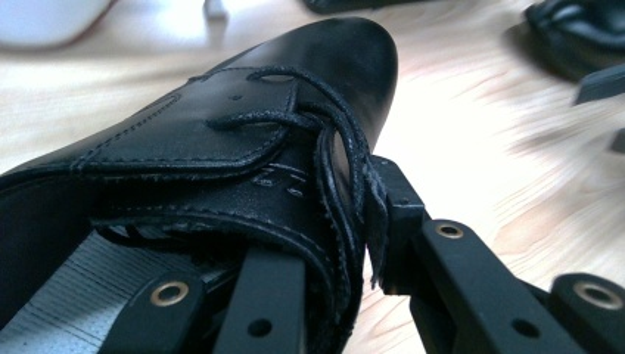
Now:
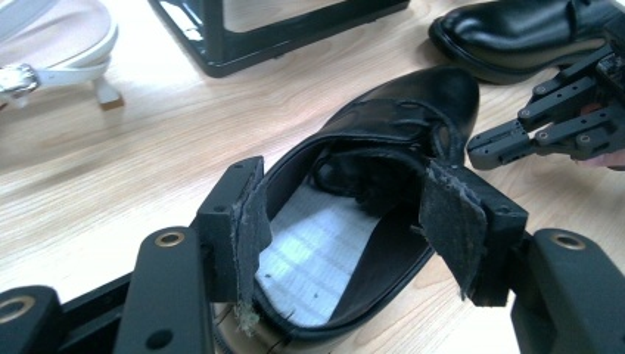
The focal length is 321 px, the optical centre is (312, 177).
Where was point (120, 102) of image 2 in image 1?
[225, 18]
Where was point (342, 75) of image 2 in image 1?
[433, 41]
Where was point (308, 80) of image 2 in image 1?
[401, 38]
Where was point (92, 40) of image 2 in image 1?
out of view
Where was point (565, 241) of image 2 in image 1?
on the gripper
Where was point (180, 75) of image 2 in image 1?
[281, 6]
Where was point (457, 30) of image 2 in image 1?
[557, 16]
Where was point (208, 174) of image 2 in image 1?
hidden
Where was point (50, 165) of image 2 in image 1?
[157, 63]
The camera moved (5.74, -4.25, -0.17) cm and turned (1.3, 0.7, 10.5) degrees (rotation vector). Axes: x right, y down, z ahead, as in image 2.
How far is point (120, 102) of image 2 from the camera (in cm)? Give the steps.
Same point in image 1: (225, 18)
Lens distortion: small
With the camera's turn undone = (225, 18) rotated by (-1.3, -0.7, -10.5) degrees = (195, 45)
Disparity in x = 195 - 120 = 75 px
Pixels from centre = 195 - 312 = -117 px
Depth = (focal length · move right - pixels from centre · move ahead) / disparity = (321 · 5.74 - (-117) · (-0.17)) / 75 = (1842.54 - 19.89) / 75 = 1822.65 / 75 = 24.3 cm
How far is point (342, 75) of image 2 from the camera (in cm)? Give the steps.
Same point in image 1: (433, 41)
Lens distortion: small
With the camera's turn undone = (433, 41) rotated by (-1.3, -0.7, -10.5) degrees = (402, 31)
Disparity in x = 402 - 342 = 60 px
Pixels from centre = 402 - 312 = 90 px
Depth = (focal length · move right - pixels from centre · move ahead) / disparity = (321 · 5.74 - 90 · (-0.17)) / 60 = (1842.54 - (-15.3)) / 60 = 1857.84 / 60 = 31.0 cm
